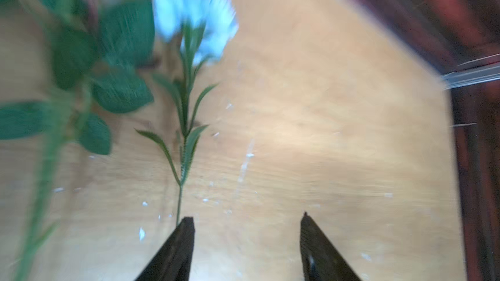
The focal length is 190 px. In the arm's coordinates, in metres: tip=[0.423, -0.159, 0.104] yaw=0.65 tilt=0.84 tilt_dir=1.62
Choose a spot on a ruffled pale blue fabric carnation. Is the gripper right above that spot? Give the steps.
Ruffled pale blue fabric carnation: at (183, 4)
Spot straight below the gripper: (187, 193)
Offset right in the image ≈ -0.023 m
Offset up in the image ≈ 0.140 m
Image right, in the arm's axes = (cos(yaw), sin(yaw)) = (cos(0.65), sin(0.65)) = (0.796, 0.605)
Image up, in the arm's axes = (-sin(yaw), cos(yaw)) = (-0.605, 0.796)
Move = offset right × image right + offset up × image up = -0.023 × (0.796, 0.605) + 0.140 × (-0.605, 0.796) = (-0.103, 0.098) m
Goal = tip + move = (0.423, -0.159) + (-0.103, 0.098) = (0.320, -0.061) m
Distance to move = √((-0.103)² + 0.098²) = 0.142 m
Lined up (within 0.02 m)? 0.142 ≥ 0.02, so no
